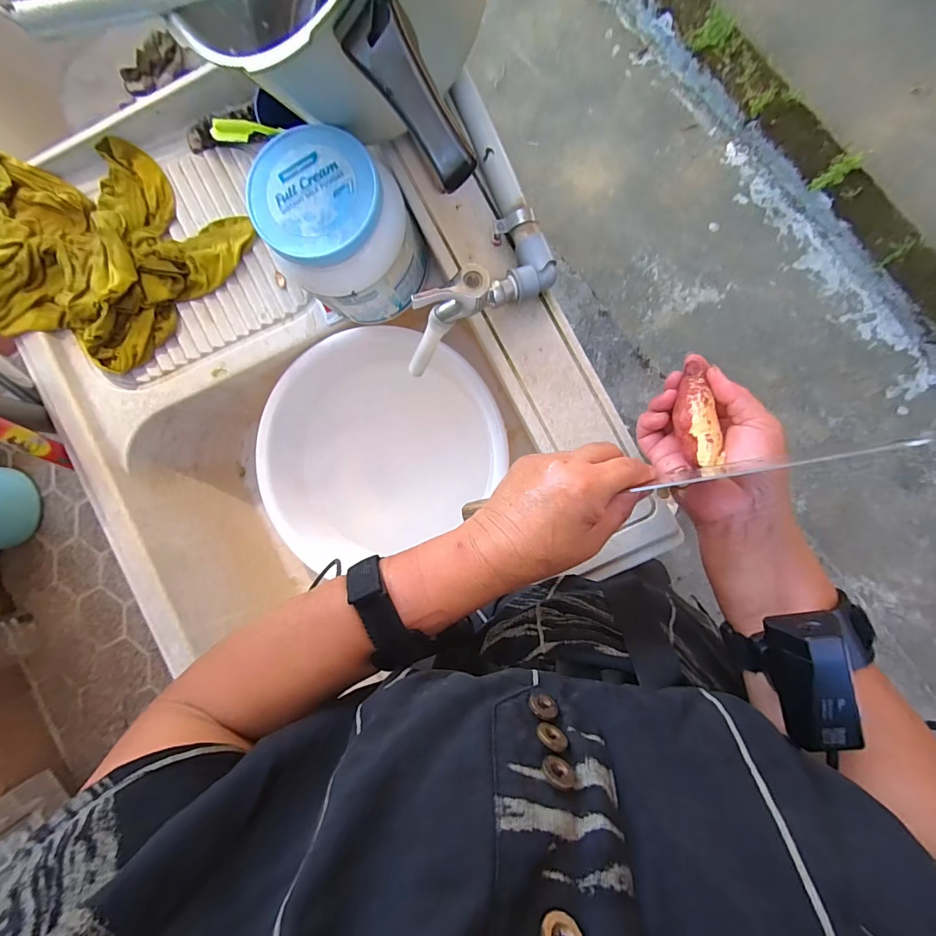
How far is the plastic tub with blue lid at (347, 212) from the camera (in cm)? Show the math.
Edge pixels: (281, 133), (393, 317)
Real size: about 22.2 cm
Size in pixels = sqrt((393 - 281)^2 + (317 - 133)^2) = 215 px
Focal length: about 440 px
Depth = focal length * real size / size in pixels = 440 * 22.2 / 215 = 45.4 cm
